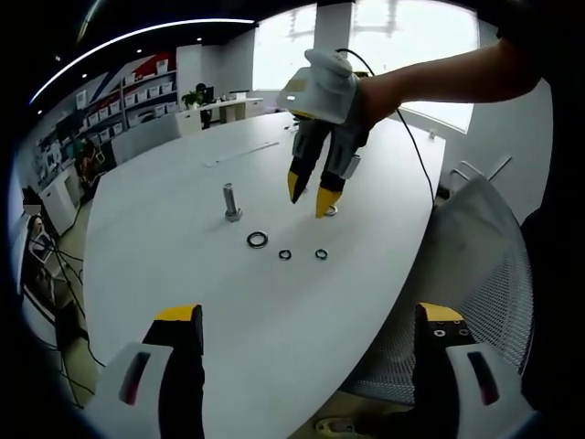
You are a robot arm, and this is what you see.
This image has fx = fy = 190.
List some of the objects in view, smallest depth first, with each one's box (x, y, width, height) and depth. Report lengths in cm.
- white desk: [84, 113, 347, 326]; 22.5 cm
- metal ring: [279, 250, 13, 11]; 28.2 cm
- silver metal bolt: [223, 183, 19, 39]; 33.0 cm
- white desk: [176, 98, 87, 38]; 181.6 cm
- green potted plant: [181, 91, 22, 19]; 184.7 cm
- black computer monitor: [203, 87, 11, 17]; 218.3 cm

